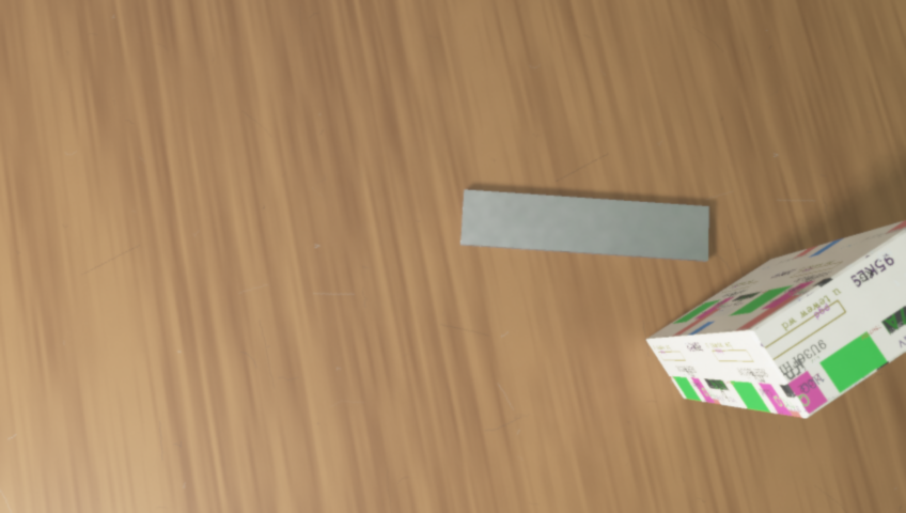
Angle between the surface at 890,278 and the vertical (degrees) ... 90
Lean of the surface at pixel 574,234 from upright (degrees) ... 90
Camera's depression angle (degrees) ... 82
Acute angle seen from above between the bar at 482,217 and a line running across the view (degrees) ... 4
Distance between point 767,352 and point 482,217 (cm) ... 13.7
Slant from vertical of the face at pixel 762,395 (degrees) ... 0
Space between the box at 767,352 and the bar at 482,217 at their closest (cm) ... 1.4
